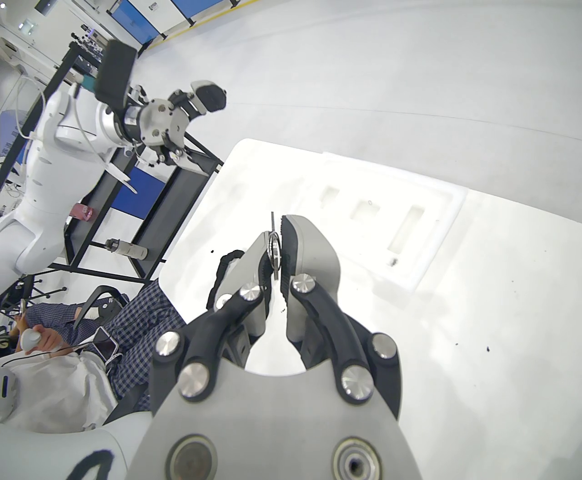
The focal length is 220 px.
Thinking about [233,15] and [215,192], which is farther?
[233,15]

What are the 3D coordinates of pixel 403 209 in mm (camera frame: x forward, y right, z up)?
(405, 227, 43)

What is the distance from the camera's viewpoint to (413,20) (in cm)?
132.3

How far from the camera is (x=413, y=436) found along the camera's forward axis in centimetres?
31.1

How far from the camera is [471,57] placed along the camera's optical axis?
1.05 m

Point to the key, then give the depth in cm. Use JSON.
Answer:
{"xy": [275, 248], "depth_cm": 11.4}

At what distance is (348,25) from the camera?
1.62 m

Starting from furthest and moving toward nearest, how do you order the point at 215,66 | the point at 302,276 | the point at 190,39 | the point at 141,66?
1. the point at 141,66
2. the point at 190,39
3. the point at 215,66
4. the point at 302,276

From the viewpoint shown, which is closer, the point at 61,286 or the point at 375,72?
the point at 375,72

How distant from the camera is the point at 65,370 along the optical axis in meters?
0.68

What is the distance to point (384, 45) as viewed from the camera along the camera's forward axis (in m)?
1.38

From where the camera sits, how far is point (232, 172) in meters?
0.74

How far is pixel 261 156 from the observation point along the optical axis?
2.280 ft

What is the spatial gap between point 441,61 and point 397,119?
450mm

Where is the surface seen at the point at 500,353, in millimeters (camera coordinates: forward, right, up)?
(293, 326, -184)

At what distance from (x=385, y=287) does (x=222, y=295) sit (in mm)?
394

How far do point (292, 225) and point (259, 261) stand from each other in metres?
0.03

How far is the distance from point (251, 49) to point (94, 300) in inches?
106.01
